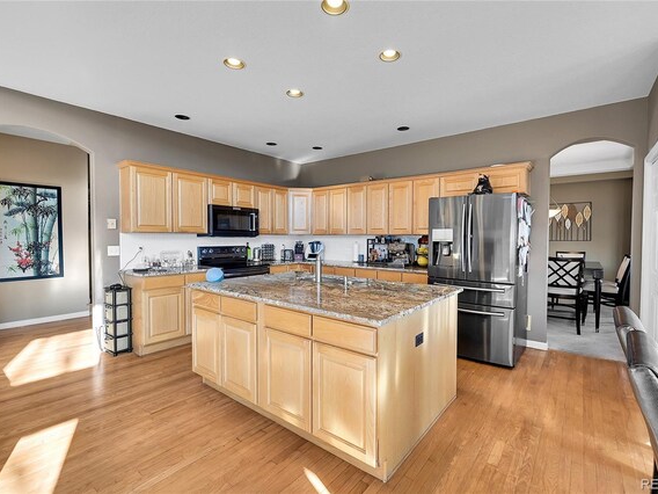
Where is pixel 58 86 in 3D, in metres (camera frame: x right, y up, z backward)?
(-2.56, 1.52, -3.27)

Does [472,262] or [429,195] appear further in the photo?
[429,195]

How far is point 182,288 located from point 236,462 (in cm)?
253

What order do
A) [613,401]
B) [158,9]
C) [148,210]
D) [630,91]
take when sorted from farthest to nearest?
1. [148,210]
2. [630,91]
3. [613,401]
4. [158,9]

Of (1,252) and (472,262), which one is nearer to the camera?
(472,262)

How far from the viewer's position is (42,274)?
5078 millimetres

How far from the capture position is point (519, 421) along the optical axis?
232 cm

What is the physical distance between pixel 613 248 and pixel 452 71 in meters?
6.80

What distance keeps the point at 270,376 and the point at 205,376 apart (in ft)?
2.92

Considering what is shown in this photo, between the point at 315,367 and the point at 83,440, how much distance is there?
5.32 ft

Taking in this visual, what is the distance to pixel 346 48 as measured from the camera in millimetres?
2470

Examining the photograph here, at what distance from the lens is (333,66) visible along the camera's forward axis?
2753 millimetres

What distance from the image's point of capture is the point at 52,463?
2.02m

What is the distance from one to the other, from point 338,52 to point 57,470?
325 cm

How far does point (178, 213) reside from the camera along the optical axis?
435cm

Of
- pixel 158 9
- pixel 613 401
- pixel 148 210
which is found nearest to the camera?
pixel 158 9

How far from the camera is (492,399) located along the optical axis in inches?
105

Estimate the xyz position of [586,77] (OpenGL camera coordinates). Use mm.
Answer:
(2279, 1499, -2804)

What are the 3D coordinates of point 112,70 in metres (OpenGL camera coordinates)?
(-1.83, 1.51, -2.91)

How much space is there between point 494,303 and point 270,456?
2551mm

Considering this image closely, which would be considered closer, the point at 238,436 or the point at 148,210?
the point at 238,436

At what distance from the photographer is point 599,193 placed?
7.04 metres

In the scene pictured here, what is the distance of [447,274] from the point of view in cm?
371
